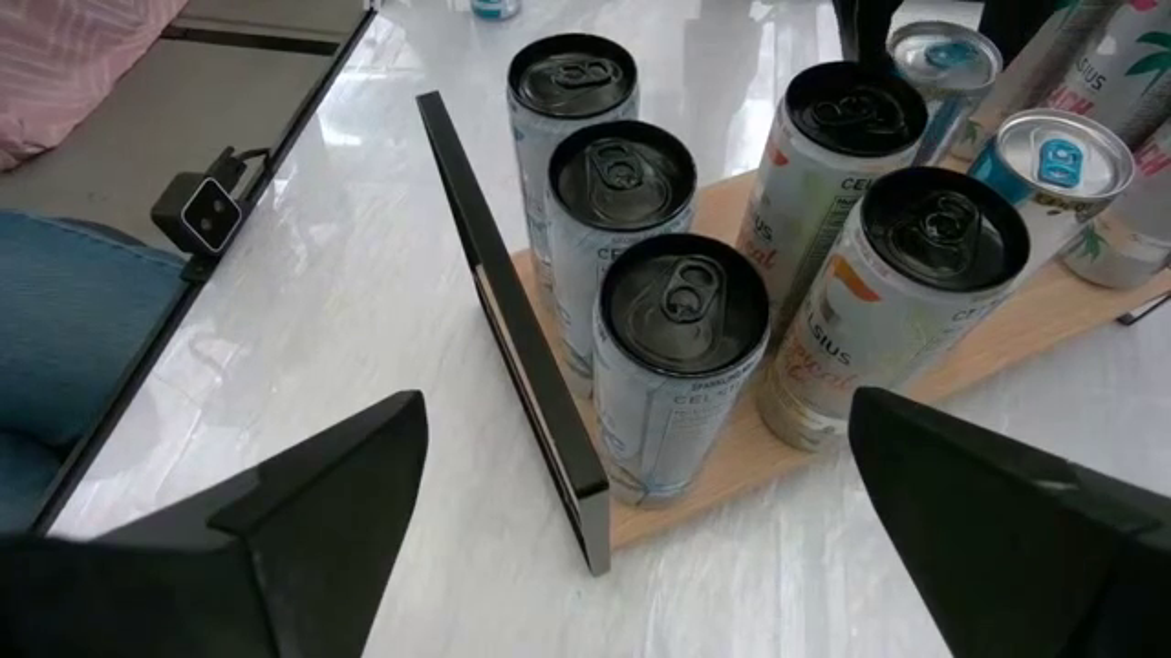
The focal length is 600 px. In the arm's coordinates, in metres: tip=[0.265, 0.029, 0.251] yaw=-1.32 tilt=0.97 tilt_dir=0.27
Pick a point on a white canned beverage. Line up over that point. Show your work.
White canned beverage: at (851, 110)
Spot straight below the gripper: (621, 636)
Offset right in the image ~ 0.093 m
Offset up in the image ~ 0.158 m
Image right, in the arm's axes = (cos(yaw), sin(yaw)) = (cos(-1.32), sin(-1.32)) = (0.248, -0.969)
Image up, in the arm's axes = (-sin(yaw), cos(yaw)) = (0.969, 0.248)
Move = offset right * image right + offset up * image up = 0.093 * (0.248, -0.969) + 0.158 * (0.969, 0.248) = (0.176, -0.051) m
Goal = tip + move = (0.265, 0.029) + (0.176, -0.051) = (0.441, -0.022) m
Length of the move = sqrt(0.176**2 + (-0.051)**2) = 0.183 m
Lined up already (within 0.02 m)? 0.183 >= 0.02, so no
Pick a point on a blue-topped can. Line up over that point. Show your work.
Blue-topped can: at (1054, 161)
Spot straight below the gripper: (621, 636)
Offset right in the image ~ 0.183 m
Offset up in the image ~ 0.151 m
Image right, in the arm's axes = (cos(yaw), sin(yaw)) = (cos(-1.32), sin(-1.32)) = (0.248, -0.969)
Image up, in the arm's axes = (-sin(yaw), cos(yaw)) = (0.969, 0.248)
Move = offset right * image right + offset up * image up = 0.183 * (0.248, -0.969) + 0.151 * (0.969, 0.248) = (0.192, -0.140) m
Goal = tip + move = (0.265, 0.029) + (0.192, -0.140) = (0.457, -0.111) m
Length of the move = sqrt(0.192**2 + (-0.140)**2) = 0.238 m
Lined up already (within 0.02 m)? 0.238 >= 0.02, so no
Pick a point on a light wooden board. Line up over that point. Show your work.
Light wooden board: at (1058, 307)
Spot straight below the gripper: (621, 636)
Offset right in the image ~ 0.274 m
Offset up in the image ~ 0.171 m
Image right, in the arm's axes = (cos(yaw), sin(yaw)) = (cos(-1.32), sin(-1.32)) = (0.248, -0.969)
Image up, in the arm's axes = (-sin(yaw), cos(yaw)) = (0.969, 0.248)
Move = offset right * image right + offset up * image up = 0.274 * (0.248, -0.969) + 0.171 * (0.969, 0.248) = (0.234, -0.223) m
Goal = tip + move = (0.265, 0.029) + (0.234, -0.223) = (0.499, -0.194) m
Length of the move = sqrt(0.234**2 + (-0.223)**2) = 0.323 m
Lined up already (within 0.02 m)? 0.323 >= 0.02, so no
